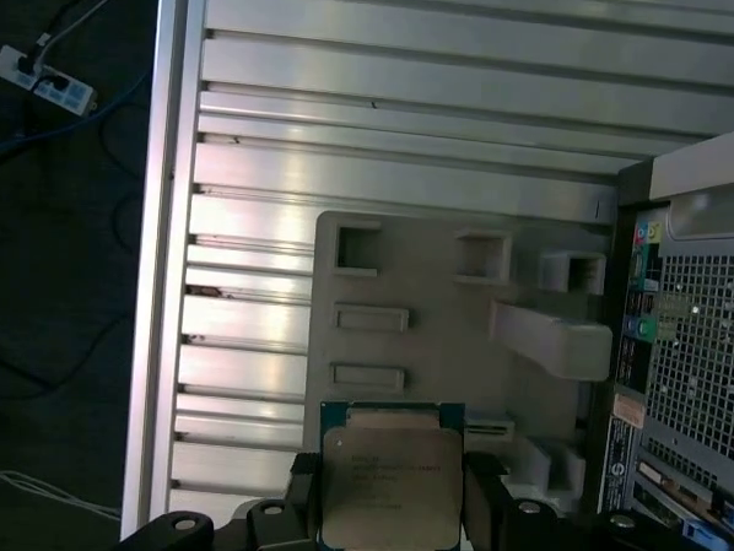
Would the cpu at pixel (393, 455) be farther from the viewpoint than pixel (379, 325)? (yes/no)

no

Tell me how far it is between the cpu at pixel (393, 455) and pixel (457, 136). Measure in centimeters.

Around 29.4cm, point to point.

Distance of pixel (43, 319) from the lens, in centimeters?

The depth is 117.3cm.

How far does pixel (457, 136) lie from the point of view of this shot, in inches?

About 15.1in.

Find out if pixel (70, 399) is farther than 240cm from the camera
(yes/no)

no

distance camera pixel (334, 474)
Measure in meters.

Its depth is about 0.147m.

